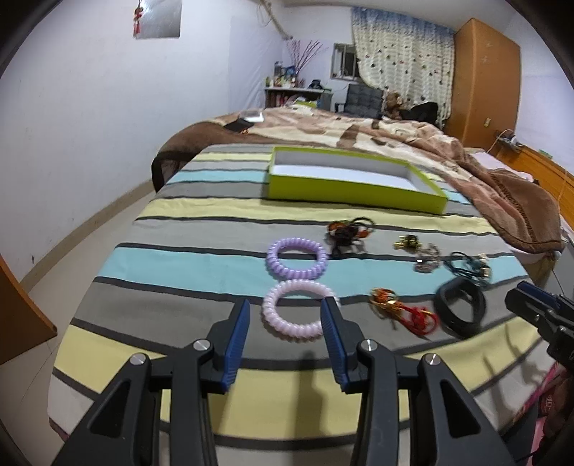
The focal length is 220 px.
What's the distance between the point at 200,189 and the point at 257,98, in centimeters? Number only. 246.0
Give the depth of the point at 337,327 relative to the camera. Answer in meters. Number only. 0.090
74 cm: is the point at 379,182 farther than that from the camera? no
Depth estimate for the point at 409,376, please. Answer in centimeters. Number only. 6.2
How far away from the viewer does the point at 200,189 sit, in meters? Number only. 0.296
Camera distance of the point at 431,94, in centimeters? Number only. 169.8
